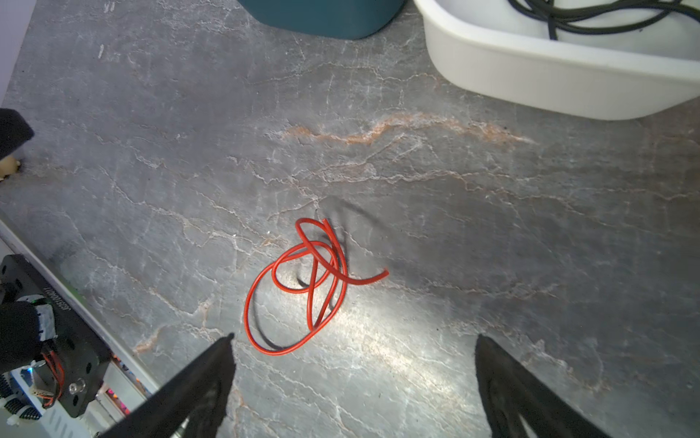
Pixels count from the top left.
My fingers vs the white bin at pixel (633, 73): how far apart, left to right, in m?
right 0.102
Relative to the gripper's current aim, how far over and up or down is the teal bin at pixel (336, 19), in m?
left 0.009 / up 0.120
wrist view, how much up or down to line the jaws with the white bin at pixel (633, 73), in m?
up 0.089
